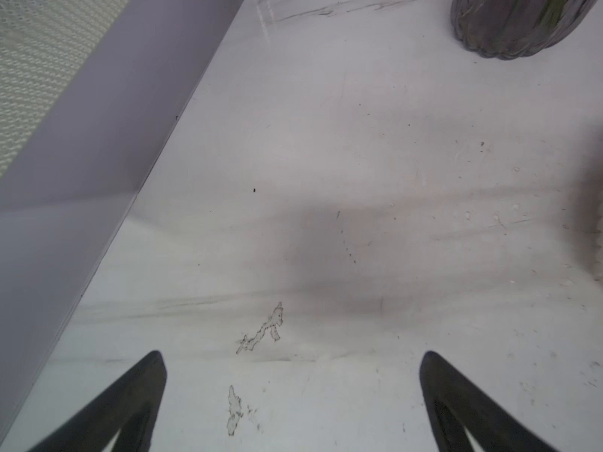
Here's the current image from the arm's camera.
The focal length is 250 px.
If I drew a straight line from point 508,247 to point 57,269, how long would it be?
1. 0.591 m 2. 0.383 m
2
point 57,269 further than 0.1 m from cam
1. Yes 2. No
1
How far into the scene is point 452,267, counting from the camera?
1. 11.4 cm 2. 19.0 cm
2
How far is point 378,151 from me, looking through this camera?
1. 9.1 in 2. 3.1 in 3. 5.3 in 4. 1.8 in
1
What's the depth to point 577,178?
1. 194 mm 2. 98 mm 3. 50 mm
1
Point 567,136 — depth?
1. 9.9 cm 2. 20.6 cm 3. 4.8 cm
2
